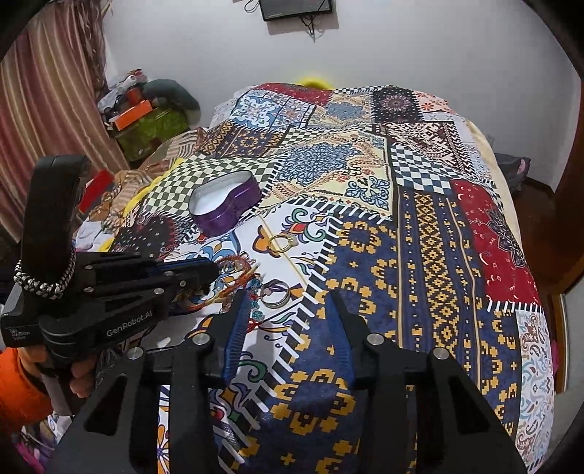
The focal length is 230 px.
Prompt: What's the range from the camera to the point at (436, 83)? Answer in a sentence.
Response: It's roughly 828mm from the lens.

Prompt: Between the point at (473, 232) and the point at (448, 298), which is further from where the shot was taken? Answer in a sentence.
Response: The farther one is the point at (473, 232).

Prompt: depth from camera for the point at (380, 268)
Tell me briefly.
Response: 168mm.

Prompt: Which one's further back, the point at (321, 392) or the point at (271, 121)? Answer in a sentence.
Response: I'd go with the point at (271, 121).

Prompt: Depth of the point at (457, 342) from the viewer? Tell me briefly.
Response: 106mm, roughly.

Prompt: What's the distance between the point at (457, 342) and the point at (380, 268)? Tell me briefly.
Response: Close to 86mm.

